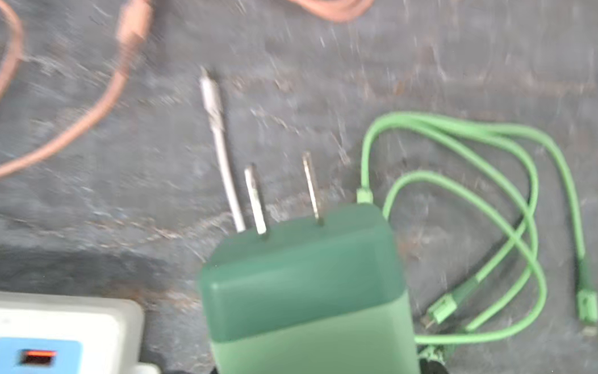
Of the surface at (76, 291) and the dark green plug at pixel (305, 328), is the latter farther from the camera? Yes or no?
no
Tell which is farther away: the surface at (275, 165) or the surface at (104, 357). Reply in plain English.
The surface at (275, 165) sits farther back.
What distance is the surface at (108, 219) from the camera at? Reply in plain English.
Around 20.2 centimeters.
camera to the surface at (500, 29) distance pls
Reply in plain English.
Around 23.6 centimeters.
